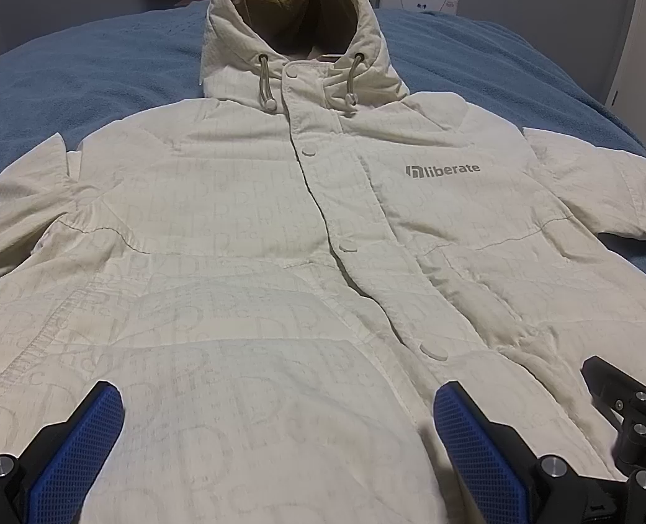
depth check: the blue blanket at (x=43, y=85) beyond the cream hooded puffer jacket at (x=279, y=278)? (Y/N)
Y
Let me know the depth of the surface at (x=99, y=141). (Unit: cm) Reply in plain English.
The picture puts the surface at (x=99, y=141) at a depth of 36.3 cm.
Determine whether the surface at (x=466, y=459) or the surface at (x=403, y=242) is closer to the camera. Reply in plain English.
From the camera's viewpoint, the closer of the surface at (x=466, y=459) and the surface at (x=403, y=242) is the surface at (x=466, y=459).
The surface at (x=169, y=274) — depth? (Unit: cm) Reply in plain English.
Along the camera's viewing axis, the surface at (x=169, y=274) is 23.9 cm out.
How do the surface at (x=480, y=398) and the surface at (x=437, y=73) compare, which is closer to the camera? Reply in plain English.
Between the surface at (x=480, y=398) and the surface at (x=437, y=73), the one that comes first in depth is the surface at (x=480, y=398).
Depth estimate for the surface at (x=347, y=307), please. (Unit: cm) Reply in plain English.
The surface at (x=347, y=307) has a depth from the camera of 21.0 cm.
